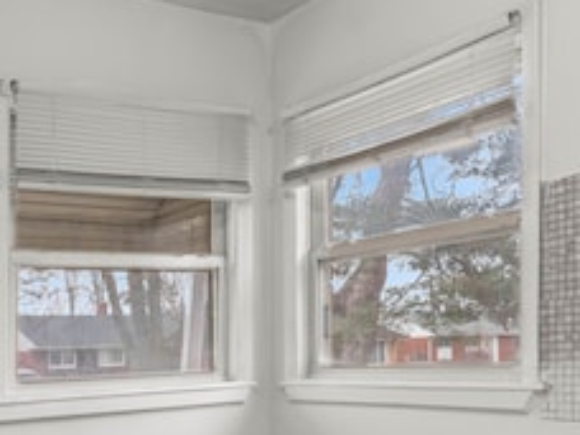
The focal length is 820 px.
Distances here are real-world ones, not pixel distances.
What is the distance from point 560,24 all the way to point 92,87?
4.43ft

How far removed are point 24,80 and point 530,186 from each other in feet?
4.90

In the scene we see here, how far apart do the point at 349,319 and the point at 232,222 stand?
55cm

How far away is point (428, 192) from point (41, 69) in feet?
4.14

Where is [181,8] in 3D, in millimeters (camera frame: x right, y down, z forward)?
(-393, -720, 3000)

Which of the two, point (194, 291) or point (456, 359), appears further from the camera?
point (194, 291)

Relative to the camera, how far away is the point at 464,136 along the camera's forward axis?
256cm

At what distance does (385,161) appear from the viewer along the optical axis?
2790mm

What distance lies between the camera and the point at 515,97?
7.97 feet

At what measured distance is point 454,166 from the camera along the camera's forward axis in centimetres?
264

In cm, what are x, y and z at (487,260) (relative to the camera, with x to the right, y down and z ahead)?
(53, 14, 252)

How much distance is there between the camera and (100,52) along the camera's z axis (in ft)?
9.10

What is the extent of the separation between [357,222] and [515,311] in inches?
26.5

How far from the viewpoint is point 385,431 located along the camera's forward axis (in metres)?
2.62

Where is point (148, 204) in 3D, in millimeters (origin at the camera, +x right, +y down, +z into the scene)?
(-503, -46, 2925)

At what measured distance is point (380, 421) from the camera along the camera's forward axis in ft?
8.66

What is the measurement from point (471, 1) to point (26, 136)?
134 cm

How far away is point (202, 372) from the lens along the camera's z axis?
3.00 m

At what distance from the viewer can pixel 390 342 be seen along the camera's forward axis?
278cm
